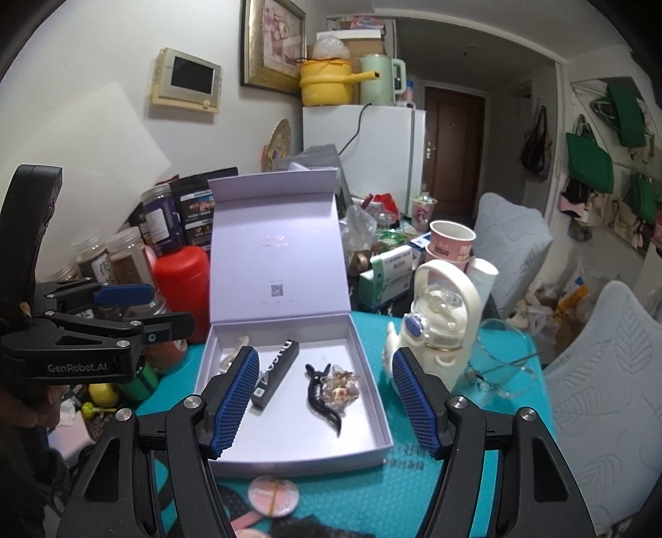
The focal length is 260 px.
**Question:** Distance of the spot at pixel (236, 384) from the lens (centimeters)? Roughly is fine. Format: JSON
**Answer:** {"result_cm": 9}

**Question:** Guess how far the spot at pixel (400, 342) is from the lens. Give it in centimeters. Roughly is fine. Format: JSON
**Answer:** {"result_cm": 29}

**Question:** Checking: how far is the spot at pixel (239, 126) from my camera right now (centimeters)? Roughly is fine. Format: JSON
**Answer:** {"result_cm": 68}

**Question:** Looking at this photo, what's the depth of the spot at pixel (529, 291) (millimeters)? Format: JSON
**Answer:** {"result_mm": 1574}

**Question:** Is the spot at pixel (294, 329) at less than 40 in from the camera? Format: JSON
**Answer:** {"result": true}

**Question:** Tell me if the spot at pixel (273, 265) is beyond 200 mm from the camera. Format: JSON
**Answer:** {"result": true}

